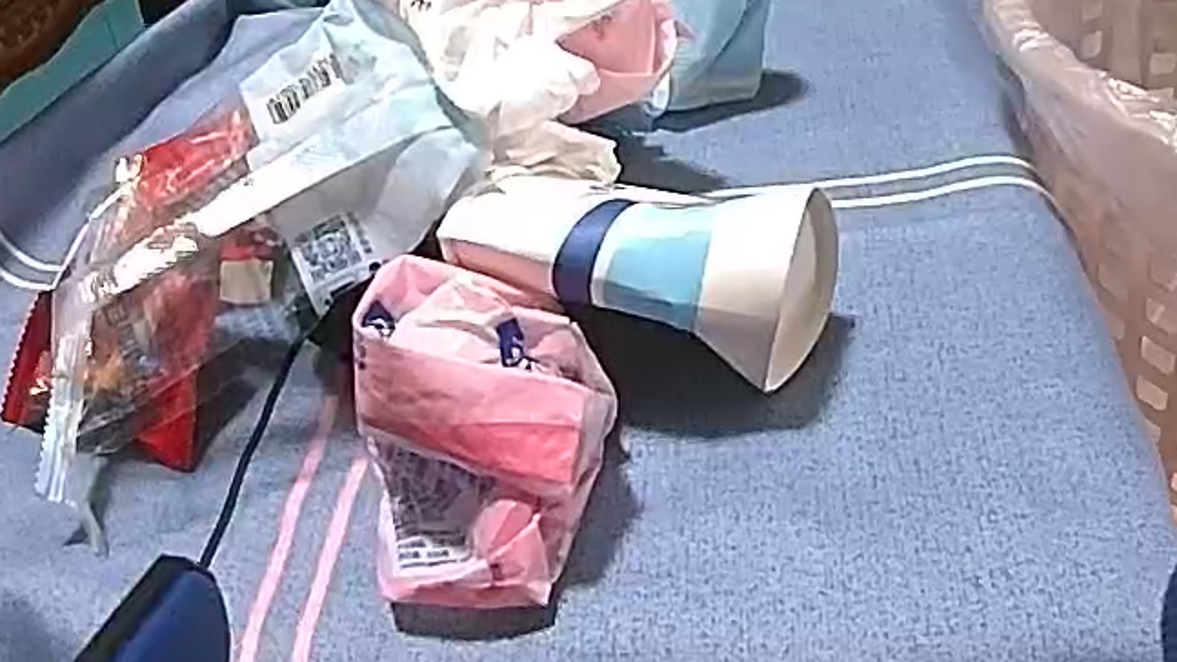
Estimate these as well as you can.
**how wide the pink wrapper at [479, 395] is? In m, please.**
0.055

**Could you estimate how far the pink wrapper at [479, 395] is from the camera? In m, please.**
0.230

